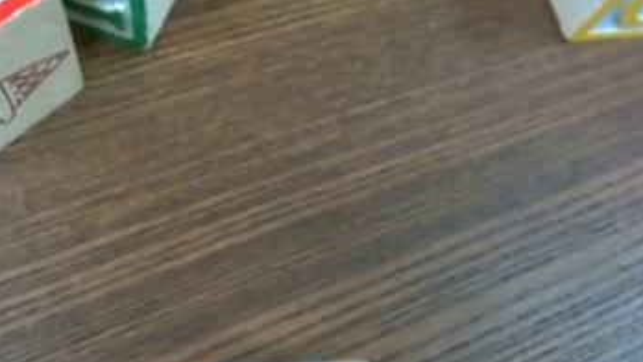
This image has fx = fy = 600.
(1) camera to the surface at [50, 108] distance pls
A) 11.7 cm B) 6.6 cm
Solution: A
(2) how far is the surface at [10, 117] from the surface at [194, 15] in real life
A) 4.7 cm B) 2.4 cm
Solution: A
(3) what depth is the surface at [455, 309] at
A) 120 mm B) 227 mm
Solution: A
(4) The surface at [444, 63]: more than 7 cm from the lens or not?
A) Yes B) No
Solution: A
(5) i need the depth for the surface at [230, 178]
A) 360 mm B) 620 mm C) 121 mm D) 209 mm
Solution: C
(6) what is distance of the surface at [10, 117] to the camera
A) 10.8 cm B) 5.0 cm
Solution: A
